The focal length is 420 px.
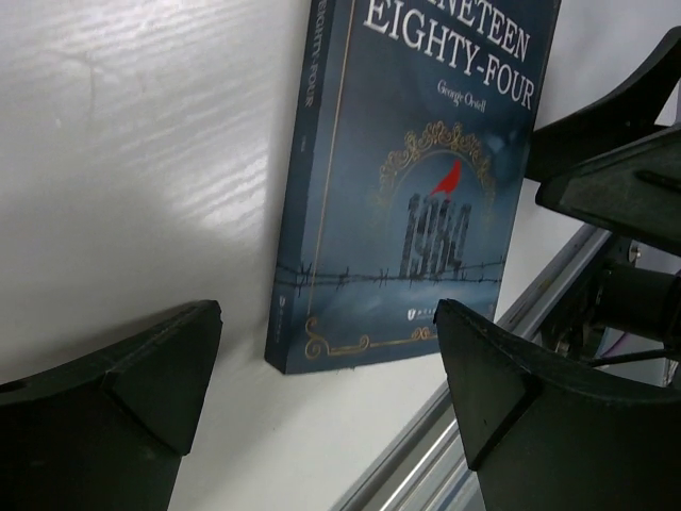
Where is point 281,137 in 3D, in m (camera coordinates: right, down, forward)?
(-0.023, -0.046, 0.153)

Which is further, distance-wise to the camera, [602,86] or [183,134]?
[602,86]

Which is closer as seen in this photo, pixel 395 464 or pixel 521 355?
pixel 521 355

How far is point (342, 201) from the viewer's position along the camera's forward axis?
15.6cm

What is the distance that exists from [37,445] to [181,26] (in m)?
0.12

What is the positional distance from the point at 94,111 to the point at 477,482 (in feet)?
0.47

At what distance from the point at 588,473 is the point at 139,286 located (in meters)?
0.12

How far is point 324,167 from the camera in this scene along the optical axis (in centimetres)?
14.9

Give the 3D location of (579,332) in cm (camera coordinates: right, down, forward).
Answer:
(22.8, 6.9, 40.0)

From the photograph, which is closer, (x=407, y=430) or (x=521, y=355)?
(x=521, y=355)

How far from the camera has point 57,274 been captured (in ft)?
0.38

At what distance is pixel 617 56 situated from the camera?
337mm

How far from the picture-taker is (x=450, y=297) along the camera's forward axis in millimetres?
210

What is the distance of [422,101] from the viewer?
16.9 cm

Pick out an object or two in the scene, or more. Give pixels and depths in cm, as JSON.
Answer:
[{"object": "book", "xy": [415, 181], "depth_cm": 17.7}]

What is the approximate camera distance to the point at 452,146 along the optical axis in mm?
186

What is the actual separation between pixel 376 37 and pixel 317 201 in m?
0.06

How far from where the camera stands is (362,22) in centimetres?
14.5
